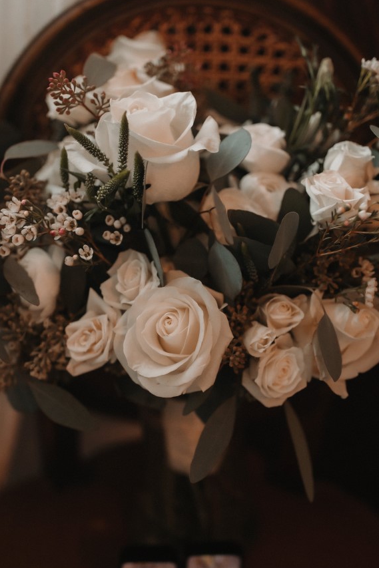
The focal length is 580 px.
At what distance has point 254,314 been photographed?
542 mm

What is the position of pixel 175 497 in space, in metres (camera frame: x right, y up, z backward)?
(-0.02, -0.29, -0.78)

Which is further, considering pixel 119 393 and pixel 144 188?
pixel 119 393

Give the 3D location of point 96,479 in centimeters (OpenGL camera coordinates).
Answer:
(-16, -33, -97)

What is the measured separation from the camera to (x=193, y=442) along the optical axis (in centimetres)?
69

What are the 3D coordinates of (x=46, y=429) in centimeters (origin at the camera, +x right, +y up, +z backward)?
(-24, -24, -95)

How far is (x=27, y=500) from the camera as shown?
0.91m

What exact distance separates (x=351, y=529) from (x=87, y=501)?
1.37 feet

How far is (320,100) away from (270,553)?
0.63 metres

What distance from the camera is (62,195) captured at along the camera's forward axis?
532 mm

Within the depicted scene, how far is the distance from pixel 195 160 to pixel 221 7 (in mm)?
435

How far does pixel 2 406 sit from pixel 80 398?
0.48 feet

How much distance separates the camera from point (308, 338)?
0.54 m

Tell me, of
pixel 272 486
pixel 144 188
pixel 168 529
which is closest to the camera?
pixel 144 188

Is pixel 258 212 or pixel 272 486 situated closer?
pixel 258 212

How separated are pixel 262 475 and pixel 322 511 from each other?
134 millimetres

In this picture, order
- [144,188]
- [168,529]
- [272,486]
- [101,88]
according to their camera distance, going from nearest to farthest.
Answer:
[144,188] → [101,88] → [168,529] → [272,486]

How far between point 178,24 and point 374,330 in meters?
0.55

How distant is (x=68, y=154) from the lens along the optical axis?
0.53 metres

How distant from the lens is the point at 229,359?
0.52 metres

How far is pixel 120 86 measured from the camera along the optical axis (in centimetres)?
60

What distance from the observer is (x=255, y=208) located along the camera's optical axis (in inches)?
22.1

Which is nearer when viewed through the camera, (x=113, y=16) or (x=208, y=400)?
(x=208, y=400)
